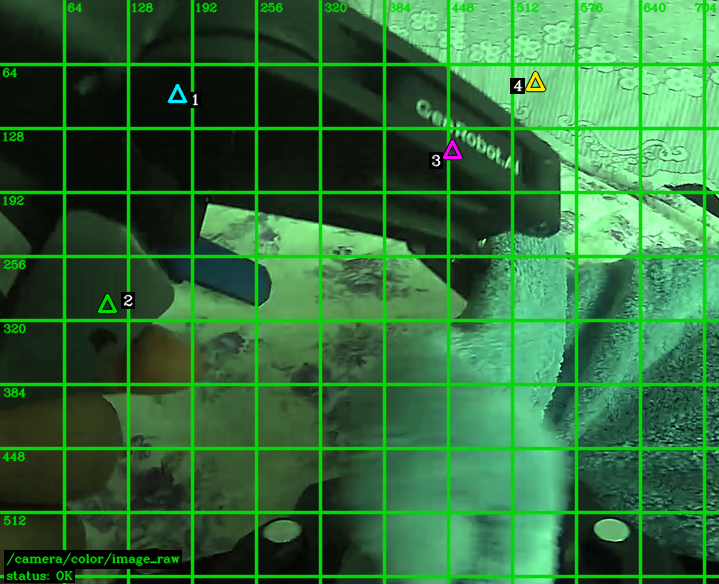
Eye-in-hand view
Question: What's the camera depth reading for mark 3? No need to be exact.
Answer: 3 inches

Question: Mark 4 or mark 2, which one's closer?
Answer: Mark 2

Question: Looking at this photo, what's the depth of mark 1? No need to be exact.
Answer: 2 inches

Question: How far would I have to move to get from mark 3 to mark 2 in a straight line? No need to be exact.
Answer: 3 inches

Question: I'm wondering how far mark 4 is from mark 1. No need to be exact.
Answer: 25 inches

